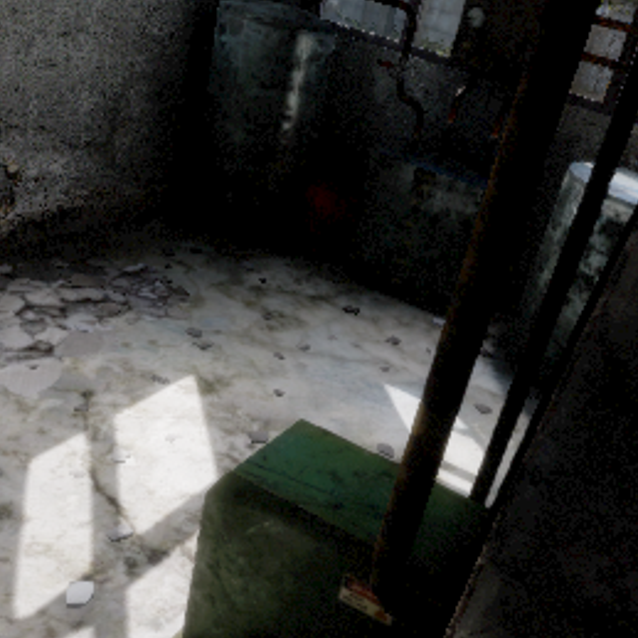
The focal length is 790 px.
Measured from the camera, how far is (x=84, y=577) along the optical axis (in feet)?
15.5

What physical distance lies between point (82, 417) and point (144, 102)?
507 cm

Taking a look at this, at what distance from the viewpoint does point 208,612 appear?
413 centimetres

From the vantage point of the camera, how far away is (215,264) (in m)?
9.72

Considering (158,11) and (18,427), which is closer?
(18,427)

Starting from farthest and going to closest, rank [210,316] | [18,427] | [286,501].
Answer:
[210,316] > [18,427] > [286,501]

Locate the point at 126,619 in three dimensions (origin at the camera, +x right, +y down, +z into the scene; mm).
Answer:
(-1122, 1776, 4471)

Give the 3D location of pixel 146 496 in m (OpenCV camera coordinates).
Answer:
(-1.22, 1.29, 5.53)

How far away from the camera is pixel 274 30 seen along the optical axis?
9.42 meters

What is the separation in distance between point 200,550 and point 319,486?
754mm

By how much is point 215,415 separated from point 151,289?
2.46 metres

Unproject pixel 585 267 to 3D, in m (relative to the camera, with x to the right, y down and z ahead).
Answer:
(2.64, -0.47, 7.83)

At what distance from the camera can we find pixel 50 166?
907cm

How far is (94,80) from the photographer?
9225 millimetres

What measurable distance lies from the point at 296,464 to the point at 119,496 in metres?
2.04

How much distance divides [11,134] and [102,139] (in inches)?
52.8

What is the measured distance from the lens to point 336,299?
9535mm

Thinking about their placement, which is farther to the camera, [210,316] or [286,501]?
[210,316]

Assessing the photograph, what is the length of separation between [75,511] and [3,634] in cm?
112

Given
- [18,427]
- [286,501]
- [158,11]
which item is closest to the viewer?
[286,501]

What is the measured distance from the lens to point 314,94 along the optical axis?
32.7 ft

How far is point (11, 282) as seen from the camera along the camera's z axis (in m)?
8.06
